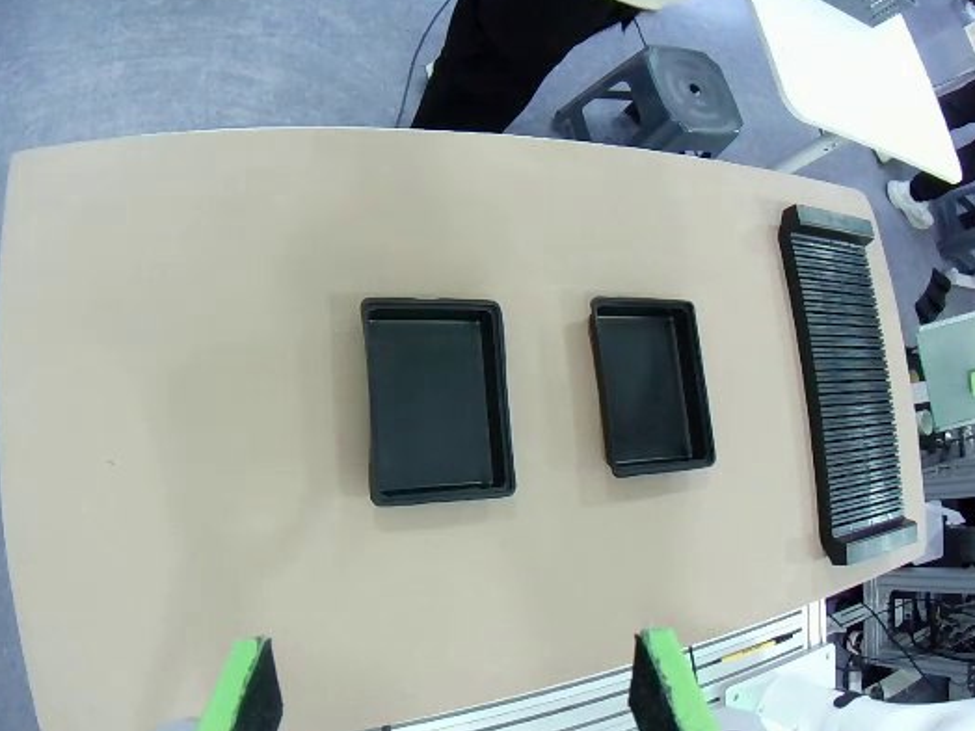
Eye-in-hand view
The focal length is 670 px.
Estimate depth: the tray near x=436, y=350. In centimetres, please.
Around 65 centimetres
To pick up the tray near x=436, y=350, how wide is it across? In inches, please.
Around 5 inches
